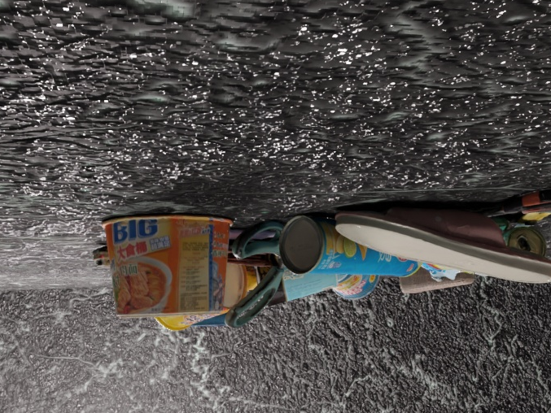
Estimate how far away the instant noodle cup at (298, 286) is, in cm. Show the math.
Opposite edges: (255, 274), (339, 280)
Actual size across the line of sight ≈ 12.9 cm
Size in the image = √((339 - 255)² + (280 - 274)²) = 84 px
Focal length ≈ 750 px
Distance = focal length × actual size / size in the image = 750 × 12.9 / 84 = 115.2 cm
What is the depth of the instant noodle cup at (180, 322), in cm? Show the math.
Opposite edges: (170, 330), (249, 271)
Actual size across the line of sight ≈ 15.1 cm
Size in the image = √((249 - 170)² + (330 - 271)²) = 99 px
Distance = focal length × actual size / size in the image = 750 × 15.1 / 99 = 114.4 cm
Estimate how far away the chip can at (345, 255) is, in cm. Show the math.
Opposite edges: (279, 258), (418, 263)
Actual size across the line of sight ≈ 17.5 cm
Size in the image = √((418 - 279)² + (263 - 258)²) = 139 px
Distance = focal length × actual size / size in the image = 750 × 17.5 / 139 = 94.4 cm
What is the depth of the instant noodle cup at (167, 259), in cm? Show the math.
Opposite edges: (109, 263), (227, 263)
Actual size across the line of sight ≈ 13.8 cm
Size in the image = 227 - 109 = 118 px
Distance = focal length × actual size / size in the image = 750 × 13.8 / 118 = 87.7 cm
